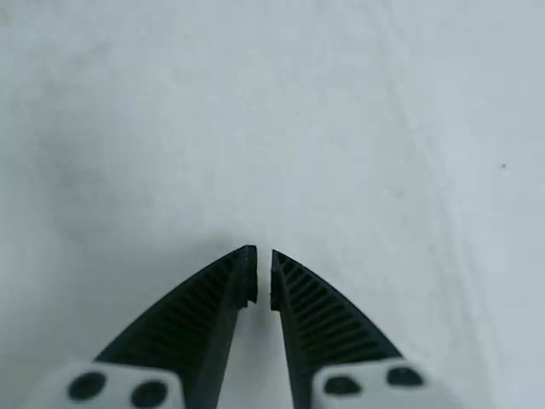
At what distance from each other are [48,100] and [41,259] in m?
0.06

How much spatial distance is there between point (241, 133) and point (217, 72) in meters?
0.03

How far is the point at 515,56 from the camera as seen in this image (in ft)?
0.44

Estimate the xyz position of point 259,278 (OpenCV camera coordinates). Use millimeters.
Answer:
(-8, 26, 135)

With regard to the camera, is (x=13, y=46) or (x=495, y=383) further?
(x=13, y=46)

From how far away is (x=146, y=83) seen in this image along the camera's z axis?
0.14m

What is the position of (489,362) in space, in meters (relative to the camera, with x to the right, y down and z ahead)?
(0.068, 0.052, 0.126)

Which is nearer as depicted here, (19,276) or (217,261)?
(217,261)

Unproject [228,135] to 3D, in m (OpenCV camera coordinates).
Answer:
(-0.019, -0.025, 0.139)

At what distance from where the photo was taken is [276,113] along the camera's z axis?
0.14m

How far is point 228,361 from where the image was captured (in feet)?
0.43

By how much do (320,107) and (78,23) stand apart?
0.324 ft

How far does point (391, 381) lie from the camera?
0.255 feet

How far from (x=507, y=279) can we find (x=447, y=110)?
6.0cm

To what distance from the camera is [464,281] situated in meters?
0.13

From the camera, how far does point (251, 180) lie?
5.40 inches

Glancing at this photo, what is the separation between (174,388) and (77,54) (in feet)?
0.43

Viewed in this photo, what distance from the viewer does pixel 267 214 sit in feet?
0.45

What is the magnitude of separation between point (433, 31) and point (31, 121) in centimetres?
15.1

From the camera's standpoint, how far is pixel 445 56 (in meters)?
0.14
